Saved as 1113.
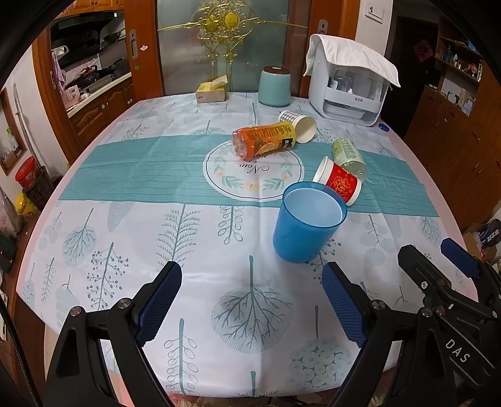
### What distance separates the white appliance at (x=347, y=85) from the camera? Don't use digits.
Forty-six centimetres.

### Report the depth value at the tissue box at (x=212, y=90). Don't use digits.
Fifty-six centimetres.

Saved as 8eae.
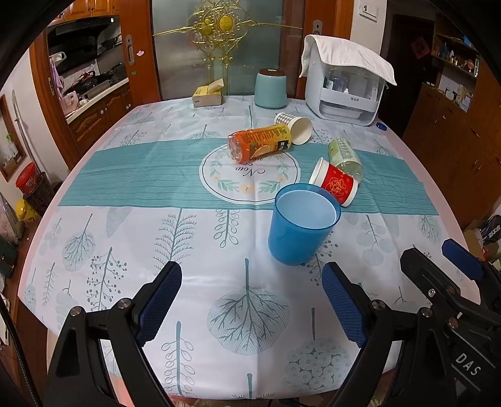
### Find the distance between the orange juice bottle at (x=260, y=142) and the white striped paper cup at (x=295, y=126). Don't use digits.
Eleven centimetres.

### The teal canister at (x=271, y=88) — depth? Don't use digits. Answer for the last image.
Fifty-two centimetres.

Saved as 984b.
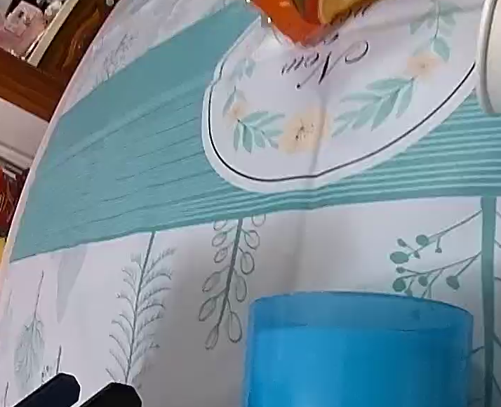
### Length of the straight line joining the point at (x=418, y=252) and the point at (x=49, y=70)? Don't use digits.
One hundred fifty centimetres.

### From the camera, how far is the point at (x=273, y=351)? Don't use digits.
Eleven centimetres.

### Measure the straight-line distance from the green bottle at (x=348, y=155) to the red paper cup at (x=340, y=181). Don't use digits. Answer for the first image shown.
Eight centimetres.

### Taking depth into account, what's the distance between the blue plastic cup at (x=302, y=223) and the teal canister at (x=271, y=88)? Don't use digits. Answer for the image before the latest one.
Fifty-three centimetres.

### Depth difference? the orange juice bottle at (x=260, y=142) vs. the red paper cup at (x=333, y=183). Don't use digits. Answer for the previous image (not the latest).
Seven centimetres.

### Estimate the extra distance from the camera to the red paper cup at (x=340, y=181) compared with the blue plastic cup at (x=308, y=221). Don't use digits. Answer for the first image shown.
Ten centimetres.

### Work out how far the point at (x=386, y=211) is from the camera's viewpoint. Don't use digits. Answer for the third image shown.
Seventeen centimetres.

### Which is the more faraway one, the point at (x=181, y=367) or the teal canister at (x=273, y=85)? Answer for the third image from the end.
The teal canister at (x=273, y=85).

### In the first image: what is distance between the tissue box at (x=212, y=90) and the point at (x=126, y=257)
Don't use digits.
Fifty-eight centimetres.

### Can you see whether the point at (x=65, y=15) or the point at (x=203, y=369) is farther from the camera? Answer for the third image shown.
The point at (x=65, y=15).

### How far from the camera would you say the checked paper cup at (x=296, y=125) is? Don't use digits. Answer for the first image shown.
Forty centimetres.

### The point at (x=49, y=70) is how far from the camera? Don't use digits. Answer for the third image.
One hundred thirty-four centimetres.

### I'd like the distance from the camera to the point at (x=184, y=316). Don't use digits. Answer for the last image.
Twenty-three centimetres.

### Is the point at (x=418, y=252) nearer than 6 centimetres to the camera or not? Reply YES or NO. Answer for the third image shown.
NO.

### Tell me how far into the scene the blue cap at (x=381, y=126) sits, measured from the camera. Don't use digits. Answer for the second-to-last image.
Fifty-seven centimetres.

